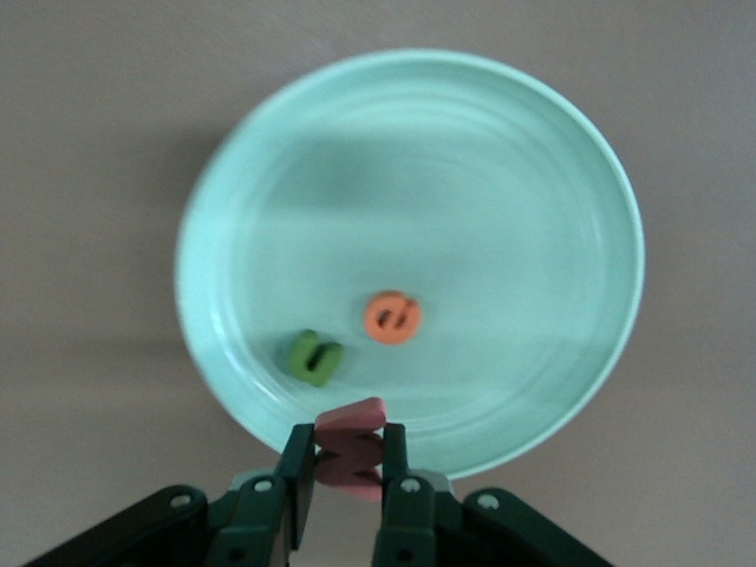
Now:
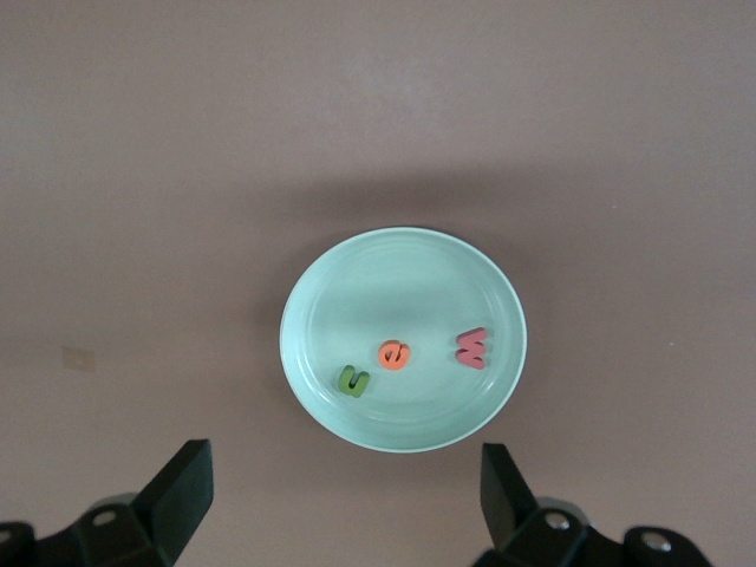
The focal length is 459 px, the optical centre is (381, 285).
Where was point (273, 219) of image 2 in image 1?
[182, 19]
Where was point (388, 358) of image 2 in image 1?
[381, 322]
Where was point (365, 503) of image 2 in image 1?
[312, 546]
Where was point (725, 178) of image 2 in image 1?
out of view
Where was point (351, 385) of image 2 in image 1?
[309, 365]
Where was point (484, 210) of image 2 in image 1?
[599, 62]
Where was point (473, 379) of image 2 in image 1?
[517, 371]
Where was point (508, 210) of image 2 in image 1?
[640, 68]
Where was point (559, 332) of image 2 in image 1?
[667, 302]
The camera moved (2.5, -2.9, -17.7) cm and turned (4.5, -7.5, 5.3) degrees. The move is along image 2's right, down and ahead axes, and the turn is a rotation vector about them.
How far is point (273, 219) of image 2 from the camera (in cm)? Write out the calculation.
Match in image 1: (182, 19)
Lens distortion: small
Without the rotation = (182, 19) rotated by (-4.5, 7.5, -5.3) degrees = (236, 91)
Disparity in y = 91 - 219 = -128 px
Pixels from centre = 91 - 285 = -194 px
Depth = (focal length * move down - pixels from centre * move ahead) / disparity = (459 * (-2.9) - (-194) * (-17.7)) / (-128) = (-1331.1 - 3433.8) / (-128) = -4764.9 / (-128) = 37.2 cm
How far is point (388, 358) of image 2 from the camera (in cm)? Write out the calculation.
Match in image 1: (381, 322)
Lens distortion: small
Without the rotation = (381, 322) rotated by (-4.5, 7.5, -5.3) degrees = (447, 356)
Disparity in x = 447 - 388 = 59 px
Pixels from centre = 447 - 381 = 66 px
Depth = (focal length * move right - pixels from centre * move ahead) / disparity = (459 * 2.5 - 66 * (-17.7)) / 59 = (1147.5 - (-1168.2)) / 59 = 2315.7 / 59 = 39.2 cm
